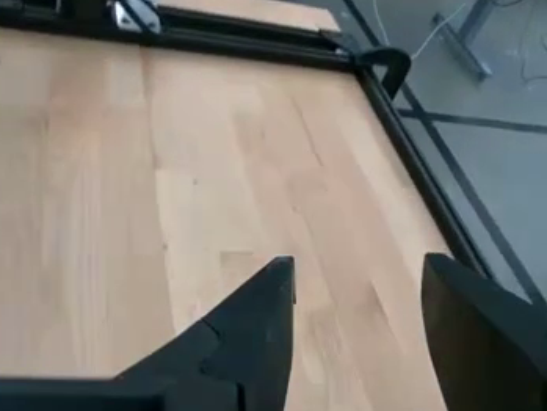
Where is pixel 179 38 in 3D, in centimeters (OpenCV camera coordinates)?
(-11.5, -20.6, 62.5)

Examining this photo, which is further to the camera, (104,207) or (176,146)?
(176,146)

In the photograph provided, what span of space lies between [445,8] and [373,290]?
3.491 meters

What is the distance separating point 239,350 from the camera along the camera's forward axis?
0.066 meters

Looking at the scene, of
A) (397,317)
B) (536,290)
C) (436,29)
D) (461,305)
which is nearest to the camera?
(461,305)

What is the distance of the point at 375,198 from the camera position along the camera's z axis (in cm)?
55.7

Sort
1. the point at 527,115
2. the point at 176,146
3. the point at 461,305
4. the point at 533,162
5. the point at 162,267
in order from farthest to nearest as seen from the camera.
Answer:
the point at 527,115 > the point at 533,162 > the point at 176,146 > the point at 162,267 > the point at 461,305

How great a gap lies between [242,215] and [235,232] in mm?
23

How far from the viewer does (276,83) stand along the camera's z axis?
0.652 meters

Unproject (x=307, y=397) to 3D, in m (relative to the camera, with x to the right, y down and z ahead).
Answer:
(0.027, 0.143, 0.383)

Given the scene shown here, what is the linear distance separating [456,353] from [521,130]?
2827 millimetres

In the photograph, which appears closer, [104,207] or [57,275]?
[57,275]

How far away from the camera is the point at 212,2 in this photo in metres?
0.728

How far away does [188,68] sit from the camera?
24.30 inches

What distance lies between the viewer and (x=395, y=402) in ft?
1.312

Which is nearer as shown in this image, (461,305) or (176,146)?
(461,305)

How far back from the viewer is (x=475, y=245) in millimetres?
526

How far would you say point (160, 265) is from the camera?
423 mm

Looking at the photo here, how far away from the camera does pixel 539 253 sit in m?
1.942

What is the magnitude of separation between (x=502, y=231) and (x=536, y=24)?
8.670ft

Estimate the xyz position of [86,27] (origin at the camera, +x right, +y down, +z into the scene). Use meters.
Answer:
(-0.213, -0.205, 0.588)

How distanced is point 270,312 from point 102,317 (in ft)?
1.091

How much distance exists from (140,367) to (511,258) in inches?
80.15
